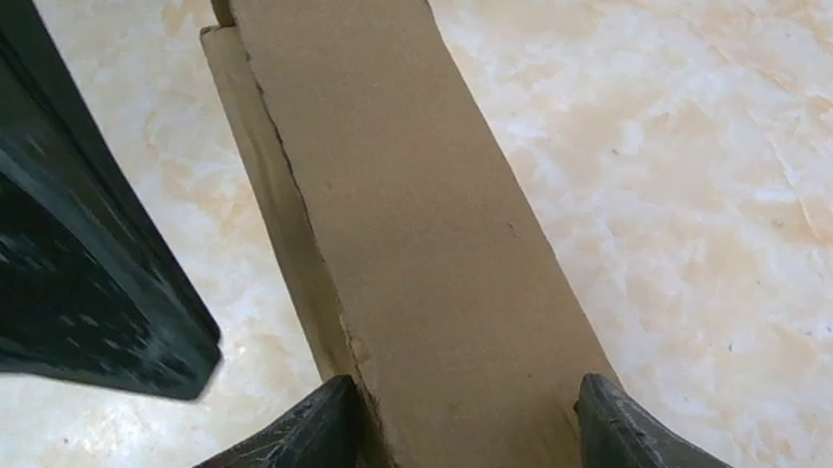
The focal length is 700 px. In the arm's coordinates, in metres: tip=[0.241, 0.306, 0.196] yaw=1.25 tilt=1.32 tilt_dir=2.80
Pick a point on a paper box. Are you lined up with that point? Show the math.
Paper box: pixel (433, 308)
Spot straight below the gripper: (469, 391)
Error right in the image ≈ -0.009 m
Error up in the image ≈ 0.016 m
Image right, in the arm's axes = (cos(yaw), sin(yaw)) = (cos(1.25), sin(1.25)) = (0.315, 0.949)
Image up, in the arm's axes = (-sin(yaw), cos(yaw)) = (-0.949, 0.315)
Move = error right × image right + error up × image up = -0.009 × (0.315, 0.949) + 0.016 × (-0.949, 0.315) = (-0.018, -0.004) m
New position = tip + move = (0.241, 0.306) + (-0.018, -0.004) = (0.223, 0.302) m
Distance to move = √((-0.018)² + (-0.004)²) = 0.018 m
Lined up (within 0.02 m)? 0.018 < 0.02, so yes
